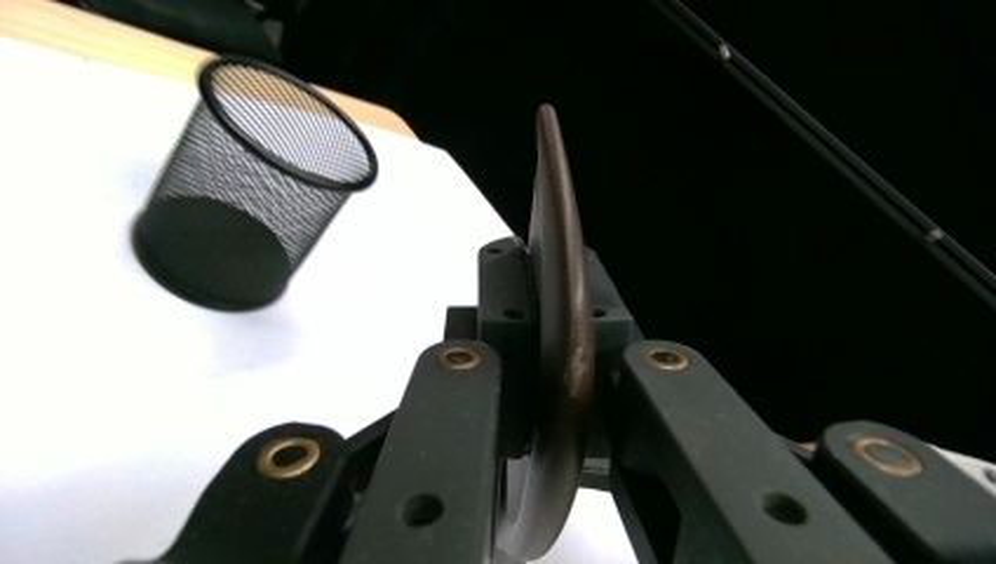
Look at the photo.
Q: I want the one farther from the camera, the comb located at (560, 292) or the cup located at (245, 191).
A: The cup.
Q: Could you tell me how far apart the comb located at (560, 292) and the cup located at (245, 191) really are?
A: 190 millimeters.
